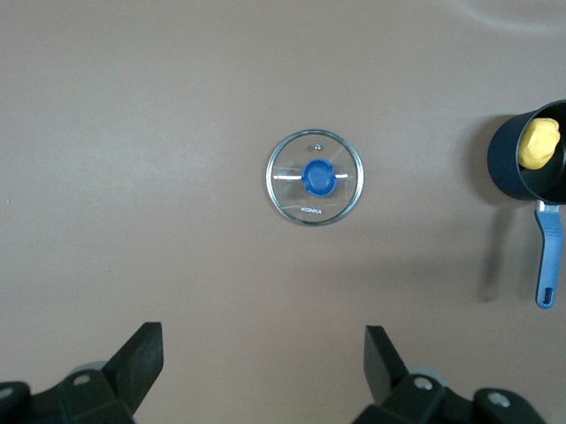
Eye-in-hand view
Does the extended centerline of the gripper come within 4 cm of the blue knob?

No.

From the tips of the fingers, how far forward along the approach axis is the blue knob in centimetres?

41.0

